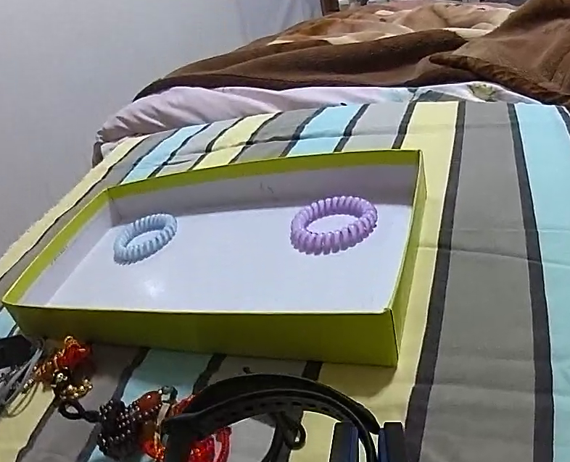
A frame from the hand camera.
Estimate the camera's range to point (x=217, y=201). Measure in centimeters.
35.5 centimeters
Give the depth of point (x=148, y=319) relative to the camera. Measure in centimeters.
21.8 centimeters
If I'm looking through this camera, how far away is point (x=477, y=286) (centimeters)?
21.0 centimeters
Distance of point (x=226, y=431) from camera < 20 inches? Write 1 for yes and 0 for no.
1
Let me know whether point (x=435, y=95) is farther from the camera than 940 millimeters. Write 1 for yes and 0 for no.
0
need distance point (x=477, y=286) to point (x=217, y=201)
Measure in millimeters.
215 millimeters
